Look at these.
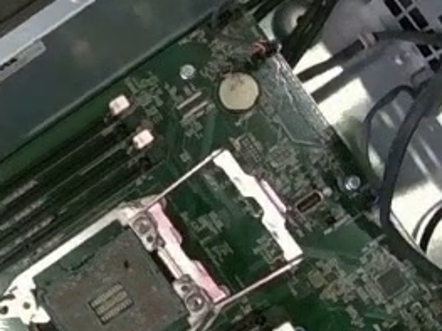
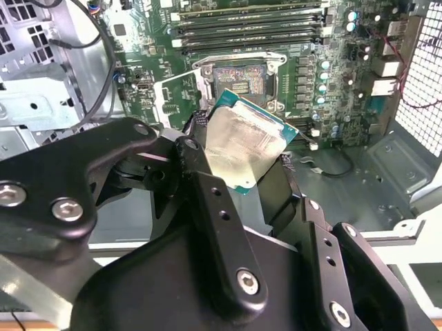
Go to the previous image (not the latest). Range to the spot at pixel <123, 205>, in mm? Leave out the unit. 331
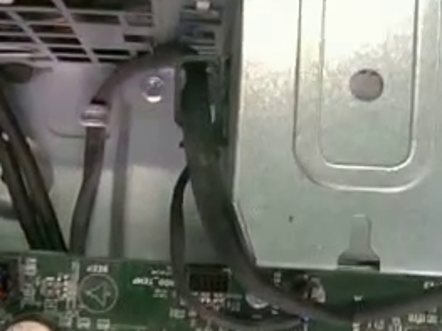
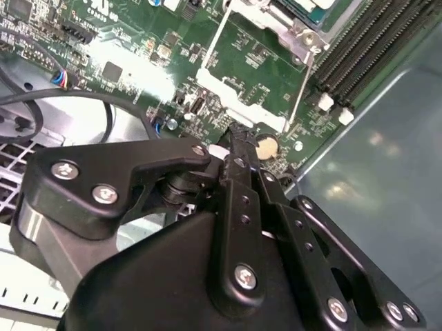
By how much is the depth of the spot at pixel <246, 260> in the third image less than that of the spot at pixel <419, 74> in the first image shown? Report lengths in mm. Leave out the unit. 230
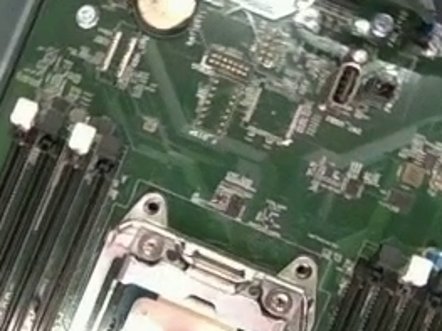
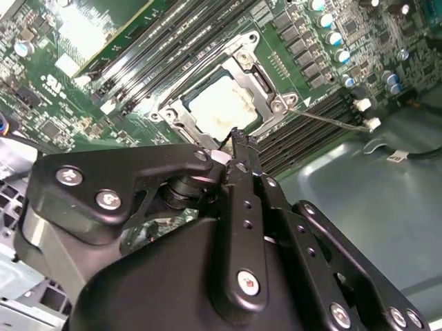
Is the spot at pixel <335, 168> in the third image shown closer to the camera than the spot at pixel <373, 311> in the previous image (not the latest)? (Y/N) Y
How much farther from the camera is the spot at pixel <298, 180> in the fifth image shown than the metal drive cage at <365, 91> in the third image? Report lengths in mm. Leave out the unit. 100
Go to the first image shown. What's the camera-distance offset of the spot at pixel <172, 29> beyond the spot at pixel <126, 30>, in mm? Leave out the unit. 51
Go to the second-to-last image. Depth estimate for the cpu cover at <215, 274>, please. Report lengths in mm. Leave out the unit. 223
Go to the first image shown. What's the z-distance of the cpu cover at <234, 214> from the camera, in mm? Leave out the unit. 341
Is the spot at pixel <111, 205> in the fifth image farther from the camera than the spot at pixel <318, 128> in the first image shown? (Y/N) N
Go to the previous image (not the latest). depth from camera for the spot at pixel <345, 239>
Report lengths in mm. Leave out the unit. 233
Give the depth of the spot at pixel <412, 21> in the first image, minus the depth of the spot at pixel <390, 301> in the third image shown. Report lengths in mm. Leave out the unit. 149
